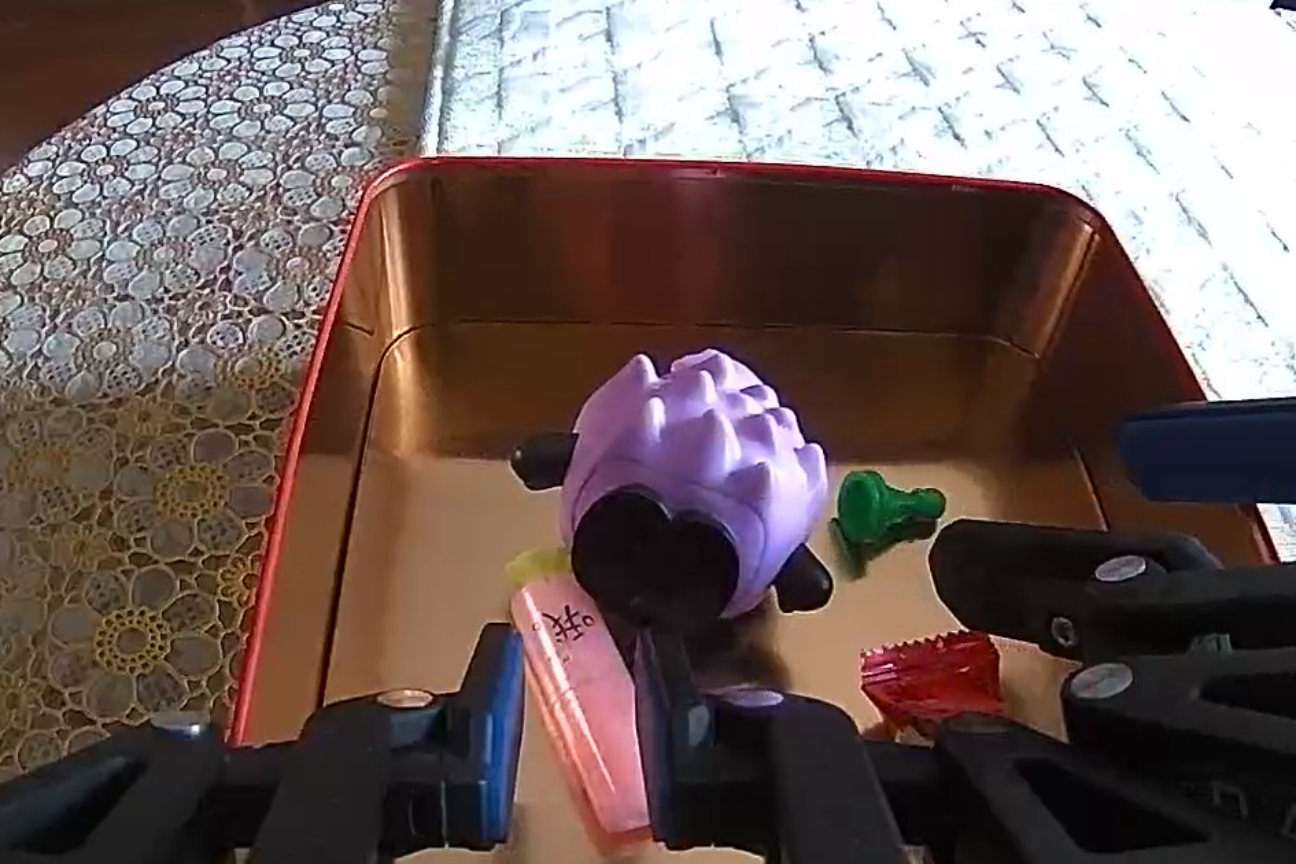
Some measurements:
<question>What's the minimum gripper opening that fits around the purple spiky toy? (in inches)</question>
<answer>~2.0in</answer>
